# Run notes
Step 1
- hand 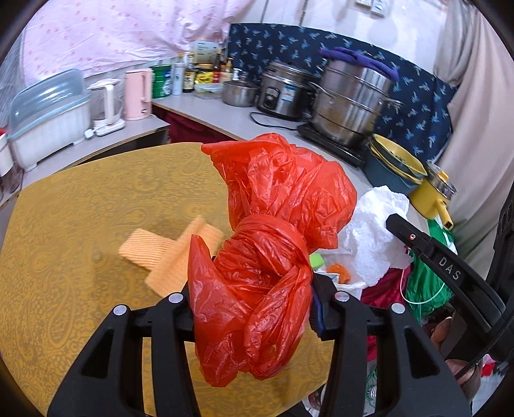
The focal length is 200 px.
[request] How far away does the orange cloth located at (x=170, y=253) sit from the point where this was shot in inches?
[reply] 10.2 inches.
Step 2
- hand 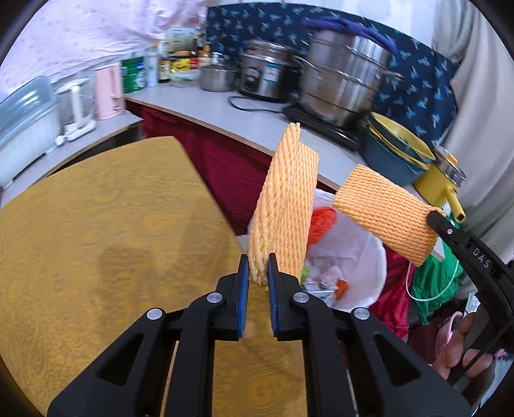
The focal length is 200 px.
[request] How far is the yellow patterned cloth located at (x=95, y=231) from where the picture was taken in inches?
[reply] 10.1 inches.
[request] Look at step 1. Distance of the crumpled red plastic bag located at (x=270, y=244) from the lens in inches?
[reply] 3.4 inches.
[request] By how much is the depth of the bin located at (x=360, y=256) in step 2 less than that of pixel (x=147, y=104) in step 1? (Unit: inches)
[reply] 14.1 inches.
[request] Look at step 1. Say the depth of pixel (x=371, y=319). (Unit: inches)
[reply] 2.5 inches.
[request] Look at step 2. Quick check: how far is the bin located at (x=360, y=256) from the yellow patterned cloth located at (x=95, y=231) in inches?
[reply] 20.3 inches.
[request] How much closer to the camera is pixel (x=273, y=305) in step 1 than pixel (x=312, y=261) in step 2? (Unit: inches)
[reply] 16.9 inches.
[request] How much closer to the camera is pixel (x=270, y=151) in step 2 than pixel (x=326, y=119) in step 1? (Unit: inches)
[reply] 6.6 inches.
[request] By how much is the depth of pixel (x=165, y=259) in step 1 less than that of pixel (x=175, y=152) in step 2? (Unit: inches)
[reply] 7.5 inches.
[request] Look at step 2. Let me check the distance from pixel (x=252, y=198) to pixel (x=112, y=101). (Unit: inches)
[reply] 29.1 inches.
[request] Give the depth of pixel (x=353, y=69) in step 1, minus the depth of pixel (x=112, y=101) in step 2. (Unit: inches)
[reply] -4.1 inches.
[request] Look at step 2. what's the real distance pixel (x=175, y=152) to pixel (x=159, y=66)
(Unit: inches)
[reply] 29.0 inches.
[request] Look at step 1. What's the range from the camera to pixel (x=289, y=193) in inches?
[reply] 3.8 inches.
